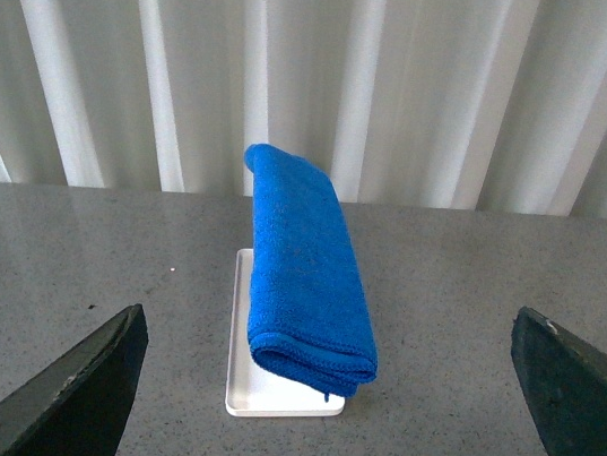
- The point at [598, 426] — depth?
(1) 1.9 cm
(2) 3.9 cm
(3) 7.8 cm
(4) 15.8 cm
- (3)
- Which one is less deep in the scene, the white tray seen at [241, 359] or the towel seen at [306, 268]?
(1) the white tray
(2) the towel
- (2)
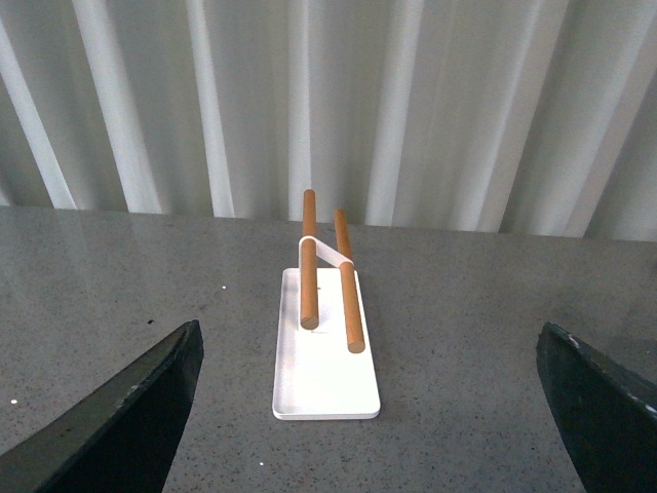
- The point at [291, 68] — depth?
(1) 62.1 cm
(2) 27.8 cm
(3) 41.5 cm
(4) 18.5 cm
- (1)
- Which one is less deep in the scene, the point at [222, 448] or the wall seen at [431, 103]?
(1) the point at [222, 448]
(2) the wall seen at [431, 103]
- (1)
